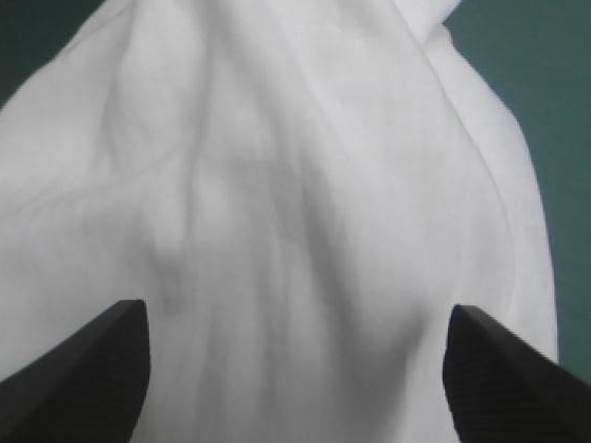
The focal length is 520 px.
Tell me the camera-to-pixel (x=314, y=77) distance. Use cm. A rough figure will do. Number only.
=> 13
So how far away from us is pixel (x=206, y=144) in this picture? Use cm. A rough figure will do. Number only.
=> 13
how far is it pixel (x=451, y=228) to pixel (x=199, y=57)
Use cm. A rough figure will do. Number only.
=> 8
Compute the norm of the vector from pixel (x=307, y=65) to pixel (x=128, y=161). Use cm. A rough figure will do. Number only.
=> 5
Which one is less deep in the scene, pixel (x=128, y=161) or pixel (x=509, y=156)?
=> pixel (x=128, y=161)
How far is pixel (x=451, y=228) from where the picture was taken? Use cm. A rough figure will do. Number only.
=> 14
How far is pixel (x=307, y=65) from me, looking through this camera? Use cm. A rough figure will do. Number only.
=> 13
